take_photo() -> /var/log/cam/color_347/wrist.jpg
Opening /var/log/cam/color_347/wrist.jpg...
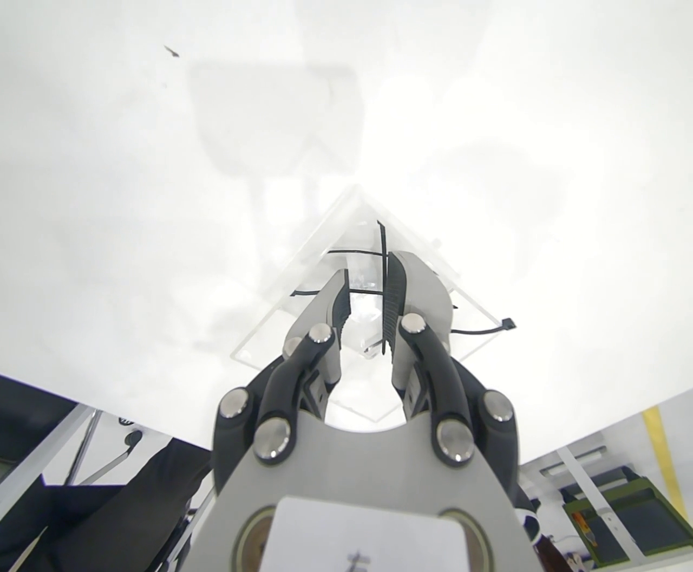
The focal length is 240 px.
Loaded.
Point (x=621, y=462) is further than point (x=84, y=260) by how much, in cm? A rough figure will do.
~175cm
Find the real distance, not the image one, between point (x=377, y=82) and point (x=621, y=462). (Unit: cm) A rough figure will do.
~310cm
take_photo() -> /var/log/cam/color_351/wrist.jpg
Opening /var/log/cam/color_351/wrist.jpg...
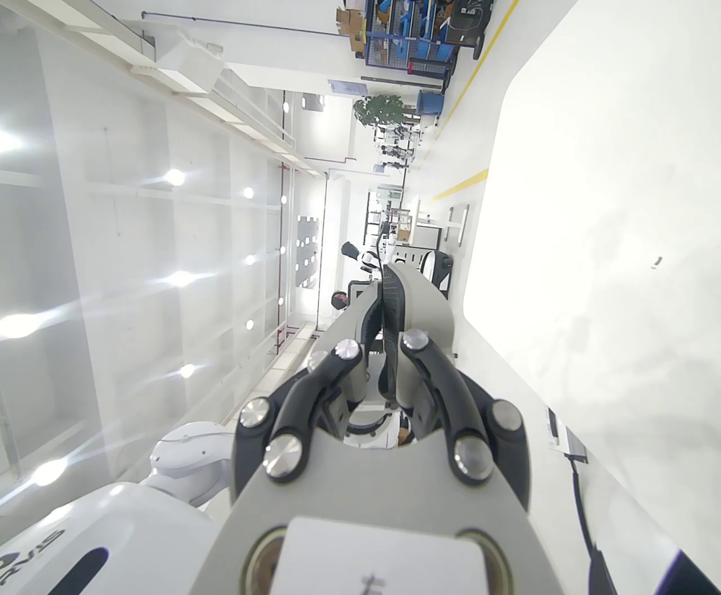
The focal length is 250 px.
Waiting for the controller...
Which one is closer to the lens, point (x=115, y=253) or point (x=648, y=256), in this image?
point (x=648, y=256)
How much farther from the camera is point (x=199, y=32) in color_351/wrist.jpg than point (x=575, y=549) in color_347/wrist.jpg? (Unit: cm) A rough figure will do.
166cm
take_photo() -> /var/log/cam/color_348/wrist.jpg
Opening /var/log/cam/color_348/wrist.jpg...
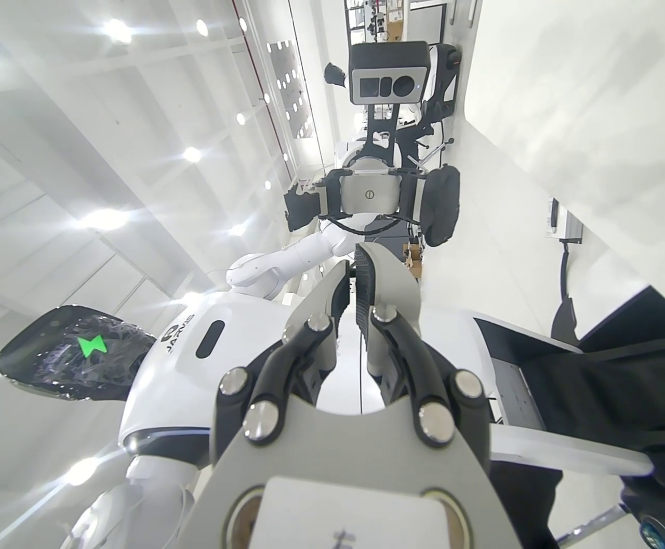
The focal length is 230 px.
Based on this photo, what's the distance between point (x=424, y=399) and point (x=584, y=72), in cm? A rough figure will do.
~37cm
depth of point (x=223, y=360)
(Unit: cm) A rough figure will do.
~39cm
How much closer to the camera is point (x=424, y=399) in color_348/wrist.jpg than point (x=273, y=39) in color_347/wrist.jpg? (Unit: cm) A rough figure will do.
3cm
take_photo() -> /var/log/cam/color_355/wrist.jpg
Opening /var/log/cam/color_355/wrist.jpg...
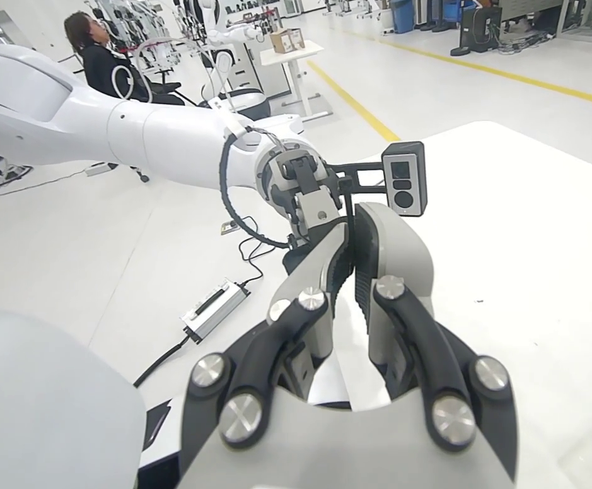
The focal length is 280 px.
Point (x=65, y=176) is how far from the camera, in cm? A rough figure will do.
~355cm
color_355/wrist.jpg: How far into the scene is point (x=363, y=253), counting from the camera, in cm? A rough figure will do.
~11cm
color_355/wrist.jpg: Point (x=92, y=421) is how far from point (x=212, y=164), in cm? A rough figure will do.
~25cm
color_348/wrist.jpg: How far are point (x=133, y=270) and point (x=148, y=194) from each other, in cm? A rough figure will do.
~126cm
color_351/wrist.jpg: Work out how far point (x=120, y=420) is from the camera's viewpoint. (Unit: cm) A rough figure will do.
~365cm
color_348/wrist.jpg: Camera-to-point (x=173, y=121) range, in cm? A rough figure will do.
~400cm
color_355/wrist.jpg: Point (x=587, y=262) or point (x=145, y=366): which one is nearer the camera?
point (x=587, y=262)
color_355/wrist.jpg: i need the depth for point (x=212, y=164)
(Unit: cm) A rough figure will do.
~34cm
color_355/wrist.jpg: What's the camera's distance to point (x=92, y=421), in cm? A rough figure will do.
~29cm
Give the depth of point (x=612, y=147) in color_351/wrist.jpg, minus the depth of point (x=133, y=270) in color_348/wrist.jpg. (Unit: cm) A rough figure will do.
-346cm
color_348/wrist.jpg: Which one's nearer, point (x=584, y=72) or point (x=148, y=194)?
point (x=584, y=72)
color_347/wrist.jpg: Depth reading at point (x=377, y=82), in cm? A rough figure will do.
~10cm
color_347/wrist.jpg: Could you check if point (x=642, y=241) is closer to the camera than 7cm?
no
